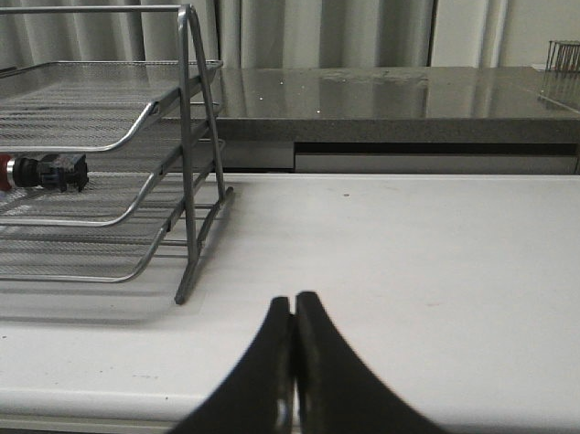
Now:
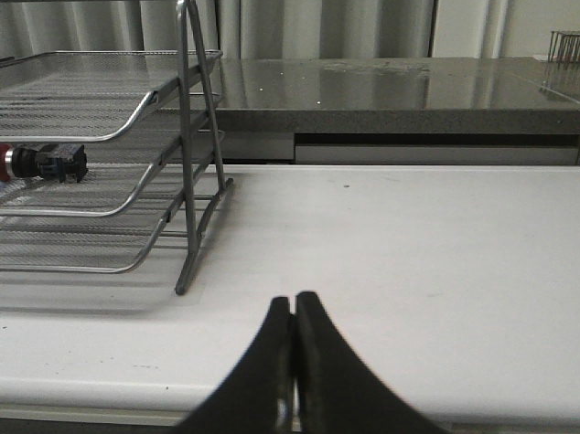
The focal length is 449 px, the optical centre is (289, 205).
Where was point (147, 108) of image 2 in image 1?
[148, 118]
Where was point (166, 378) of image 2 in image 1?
[166, 388]
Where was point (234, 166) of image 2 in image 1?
[235, 175]
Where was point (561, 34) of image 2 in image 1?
[559, 43]
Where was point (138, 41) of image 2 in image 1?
[139, 51]
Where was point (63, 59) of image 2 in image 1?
[64, 69]
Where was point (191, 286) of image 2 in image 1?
[191, 295]
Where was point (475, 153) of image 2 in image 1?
[474, 161]
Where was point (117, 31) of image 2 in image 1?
[118, 41]
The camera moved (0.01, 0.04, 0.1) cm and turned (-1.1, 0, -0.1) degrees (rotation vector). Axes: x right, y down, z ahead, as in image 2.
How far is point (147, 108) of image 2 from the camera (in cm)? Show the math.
Match in image 1: (148, 118)
Lens distortion: small
Corrected for the turn = (148, 118) rotated by (1.1, 0, 0.1) degrees = (148, 109)
Disparity in x = 148 − 147 = 1 px, too small to triangulate
Estimated depth ≈ 37.9 cm
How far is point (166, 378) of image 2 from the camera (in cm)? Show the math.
Match in image 1: (166, 388)
Lens distortion: small
Corrected for the turn = (166, 388) rotated by (1.1, 0, 0.1) degrees = (167, 378)
Disparity in x = 167 − 166 = 1 px, too small to triangulate
Estimated depth ≈ 34.5 cm
